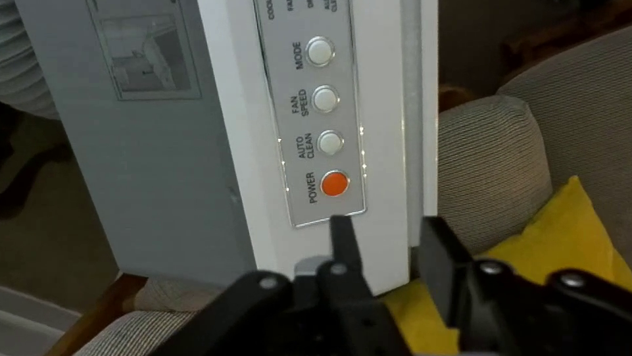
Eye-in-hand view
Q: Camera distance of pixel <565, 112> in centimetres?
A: Close to 71.8 cm.
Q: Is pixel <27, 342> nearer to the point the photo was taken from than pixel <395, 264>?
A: No
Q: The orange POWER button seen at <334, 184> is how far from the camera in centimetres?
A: Estimated at 28.2 cm.
